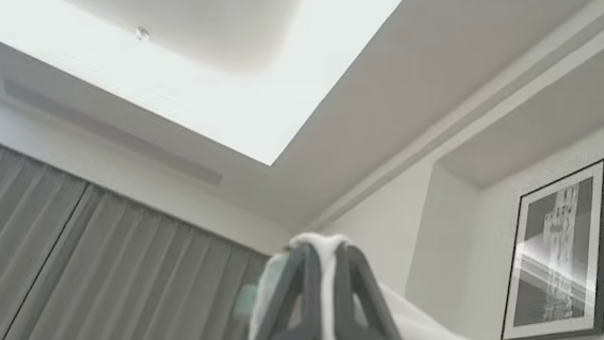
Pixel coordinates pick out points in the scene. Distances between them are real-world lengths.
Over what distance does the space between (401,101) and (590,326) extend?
1323 millimetres

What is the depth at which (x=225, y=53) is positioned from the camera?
273.3cm

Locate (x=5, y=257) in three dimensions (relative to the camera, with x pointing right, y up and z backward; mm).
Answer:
(-1868, -554, -3303)

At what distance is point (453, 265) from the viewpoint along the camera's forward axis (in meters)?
2.208

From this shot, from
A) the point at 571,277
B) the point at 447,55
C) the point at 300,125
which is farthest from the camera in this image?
the point at 300,125

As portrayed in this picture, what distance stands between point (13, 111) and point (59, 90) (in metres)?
0.536

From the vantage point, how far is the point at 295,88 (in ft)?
9.096

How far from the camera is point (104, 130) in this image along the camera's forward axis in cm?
364.9

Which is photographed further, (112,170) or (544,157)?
(112,170)

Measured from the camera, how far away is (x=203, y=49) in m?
2.762

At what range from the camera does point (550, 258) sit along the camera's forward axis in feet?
5.692

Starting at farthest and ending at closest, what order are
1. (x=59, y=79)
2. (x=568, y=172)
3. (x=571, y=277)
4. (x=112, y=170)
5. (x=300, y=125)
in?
(x=112, y=170)
(x=59, y=79)
(x=300, y=125)
(x=568, y=172)
(x=571, y=277)

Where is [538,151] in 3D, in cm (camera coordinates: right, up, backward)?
(95.1, 7.3, -207.5)

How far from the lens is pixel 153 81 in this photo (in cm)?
311.9

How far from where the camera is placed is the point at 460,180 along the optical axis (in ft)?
7.866

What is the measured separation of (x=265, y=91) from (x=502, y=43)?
50.80 inches

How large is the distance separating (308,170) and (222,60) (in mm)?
839

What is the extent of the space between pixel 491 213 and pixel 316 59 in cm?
108.2

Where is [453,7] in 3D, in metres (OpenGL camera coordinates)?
(0.557, 0.596, -1.960)

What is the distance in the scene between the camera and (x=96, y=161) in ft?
12.181

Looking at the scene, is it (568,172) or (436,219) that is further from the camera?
(436,219)

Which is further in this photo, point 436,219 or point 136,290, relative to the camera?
point 136,290

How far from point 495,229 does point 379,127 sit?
0.792m
